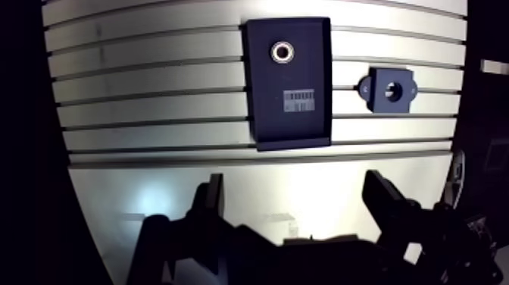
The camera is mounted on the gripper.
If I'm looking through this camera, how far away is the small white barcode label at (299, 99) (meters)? 0.463
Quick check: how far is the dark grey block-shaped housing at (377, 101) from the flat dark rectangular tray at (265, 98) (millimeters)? 188
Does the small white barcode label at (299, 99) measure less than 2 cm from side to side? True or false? False
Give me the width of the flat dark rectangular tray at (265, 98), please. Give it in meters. 0.135
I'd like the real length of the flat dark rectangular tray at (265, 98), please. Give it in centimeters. 21.1
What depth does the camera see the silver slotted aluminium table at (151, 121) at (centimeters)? 49.1
